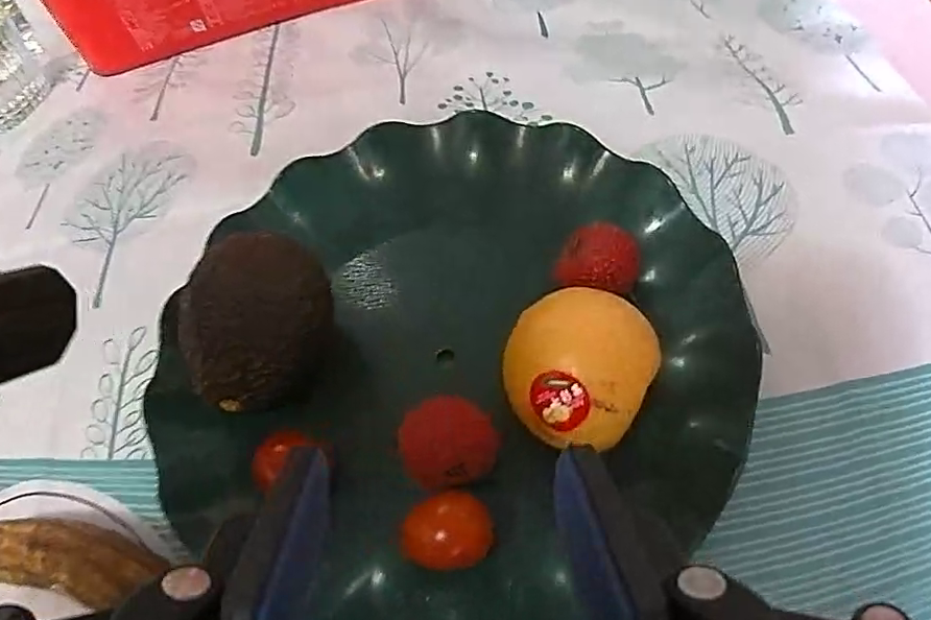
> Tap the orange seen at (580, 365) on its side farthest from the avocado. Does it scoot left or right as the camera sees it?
left
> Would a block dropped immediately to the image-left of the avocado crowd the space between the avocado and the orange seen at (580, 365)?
no
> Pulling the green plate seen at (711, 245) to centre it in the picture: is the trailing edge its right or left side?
right
